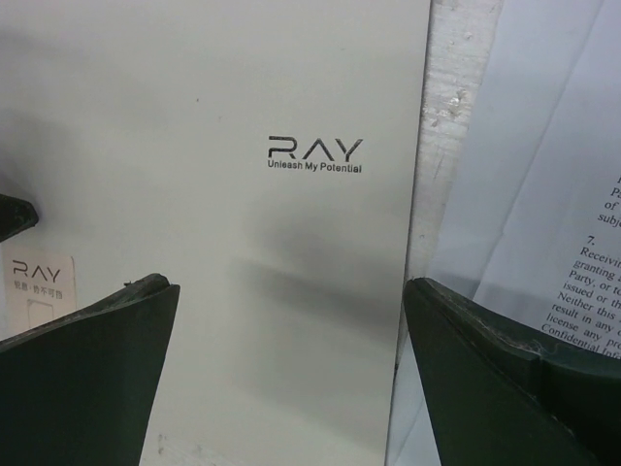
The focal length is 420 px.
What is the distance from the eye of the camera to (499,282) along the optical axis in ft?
0.524

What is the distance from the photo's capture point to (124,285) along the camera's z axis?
0.237 metres

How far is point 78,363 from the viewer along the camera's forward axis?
83 mm

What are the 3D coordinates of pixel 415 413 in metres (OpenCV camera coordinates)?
(0.045, 0.077, 0.181)

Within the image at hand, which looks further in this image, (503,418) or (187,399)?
(187,399)

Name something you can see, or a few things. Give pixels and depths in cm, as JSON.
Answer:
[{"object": "folder", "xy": [208, 194], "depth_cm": 20.5}]

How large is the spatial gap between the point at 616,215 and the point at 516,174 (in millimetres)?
34

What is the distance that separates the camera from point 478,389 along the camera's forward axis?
93 millimetres

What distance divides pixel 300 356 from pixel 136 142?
139 millimetres

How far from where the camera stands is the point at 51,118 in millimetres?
240

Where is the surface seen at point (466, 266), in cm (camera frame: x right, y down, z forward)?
(6.0, 1.3, 16.3)

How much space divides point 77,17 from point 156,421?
233 mm

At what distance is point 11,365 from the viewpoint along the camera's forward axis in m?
0.068

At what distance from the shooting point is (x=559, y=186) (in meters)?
0.147

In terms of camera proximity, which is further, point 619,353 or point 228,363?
point 228,363

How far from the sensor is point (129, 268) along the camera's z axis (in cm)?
23.3

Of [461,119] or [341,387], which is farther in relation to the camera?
[341,387]

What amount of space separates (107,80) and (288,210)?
12.6 cm
